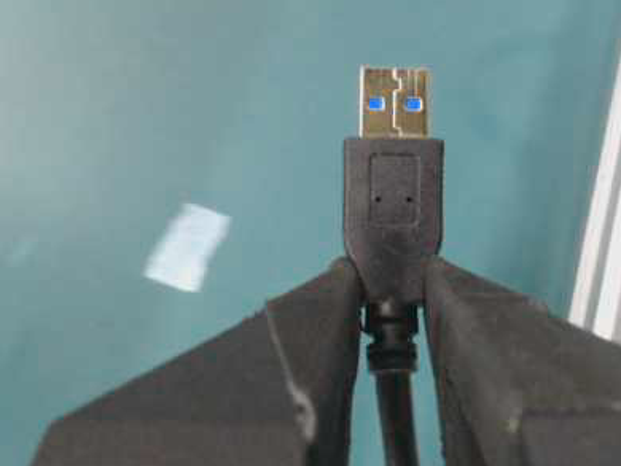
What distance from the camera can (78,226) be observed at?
215 mm

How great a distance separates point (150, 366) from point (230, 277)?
2.4 centimetres

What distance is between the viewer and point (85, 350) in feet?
0.687

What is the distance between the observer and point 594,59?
0.223 m

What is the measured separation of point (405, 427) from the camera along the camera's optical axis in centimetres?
16.3

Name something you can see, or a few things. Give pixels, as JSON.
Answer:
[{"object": "wire", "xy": [397, 201]}]

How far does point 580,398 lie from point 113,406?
0.038 m

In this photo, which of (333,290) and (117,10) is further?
(117,10)

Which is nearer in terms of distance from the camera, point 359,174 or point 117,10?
point 359,174

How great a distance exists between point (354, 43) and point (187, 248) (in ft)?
0.187

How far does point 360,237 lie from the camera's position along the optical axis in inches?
6.35

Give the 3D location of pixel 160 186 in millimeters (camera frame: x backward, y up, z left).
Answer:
(-217, 10, 31)

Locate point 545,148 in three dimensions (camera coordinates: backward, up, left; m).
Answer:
(-0.219, 0.018, -0.050)

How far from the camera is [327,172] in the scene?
0.715 ft

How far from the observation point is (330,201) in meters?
0.217

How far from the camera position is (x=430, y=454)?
205 millimetres

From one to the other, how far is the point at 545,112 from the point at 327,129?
47 millimetres

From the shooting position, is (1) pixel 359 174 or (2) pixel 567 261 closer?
(1) pixel 359 174
